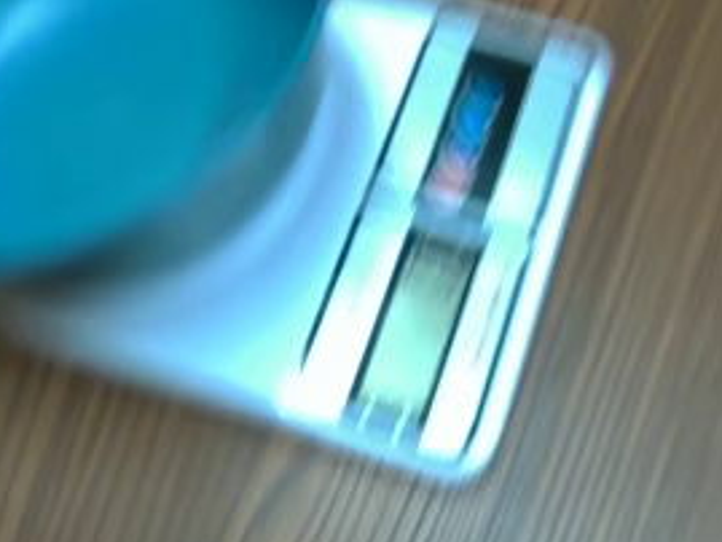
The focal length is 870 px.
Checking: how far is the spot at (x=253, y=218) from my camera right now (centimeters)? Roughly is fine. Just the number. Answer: 25
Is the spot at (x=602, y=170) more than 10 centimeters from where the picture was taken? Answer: Yes
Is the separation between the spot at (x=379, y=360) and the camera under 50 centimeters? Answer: Yes
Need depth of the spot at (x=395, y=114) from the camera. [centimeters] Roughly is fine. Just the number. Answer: 29
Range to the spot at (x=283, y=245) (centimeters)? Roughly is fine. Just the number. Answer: 28
